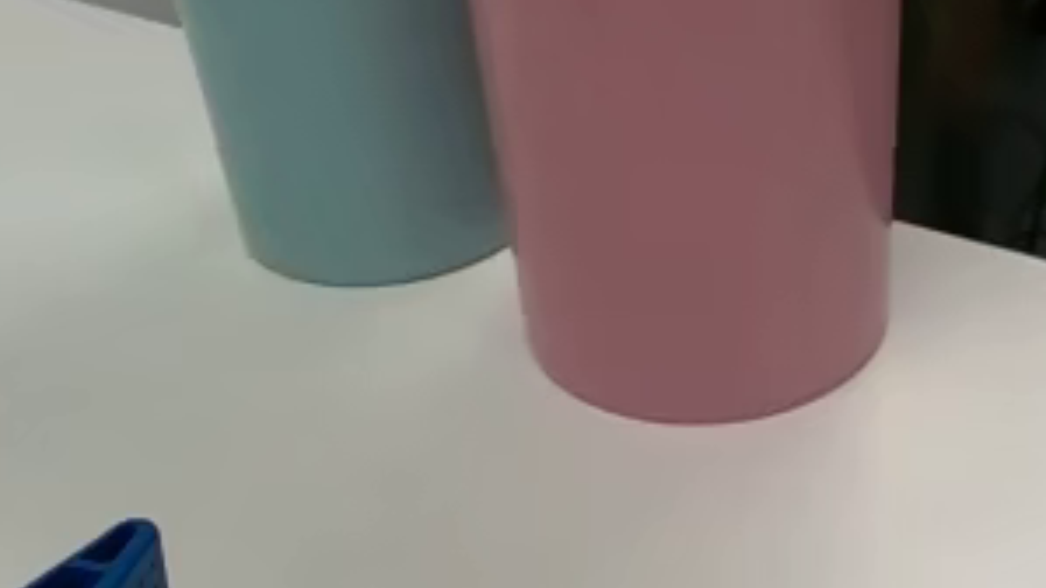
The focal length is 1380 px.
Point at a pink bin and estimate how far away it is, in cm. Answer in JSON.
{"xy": [687, 1], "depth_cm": 42.0}
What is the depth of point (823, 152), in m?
0.46
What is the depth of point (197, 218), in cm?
65.8
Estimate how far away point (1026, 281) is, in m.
0.57
